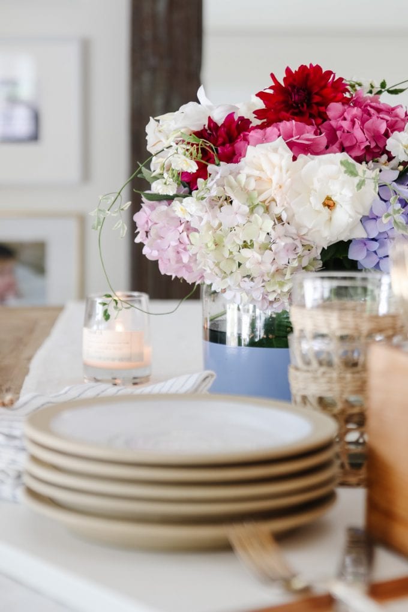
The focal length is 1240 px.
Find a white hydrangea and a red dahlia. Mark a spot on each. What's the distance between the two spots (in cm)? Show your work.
White hydrangea: at (246, 242), depth ≈ 139.9 cm
Red dahlia: at (302, 95), depth ≈ 140.4 cm
Gap across the image ≈ 17.7 cm
Depth gap = 140.4 − 139.9 = 0.5 cm
Total distance = √(gap across the image² + depth gap²) = √(17.7² + 0.5²) = 17.7 cm
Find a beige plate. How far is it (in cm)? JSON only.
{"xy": [167, 530], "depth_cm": 99.3}
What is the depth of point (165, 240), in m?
1.46
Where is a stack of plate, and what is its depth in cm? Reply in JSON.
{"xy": [179, 468], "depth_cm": 99.3}
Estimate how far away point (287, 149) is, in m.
1.36
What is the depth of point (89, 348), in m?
1.80
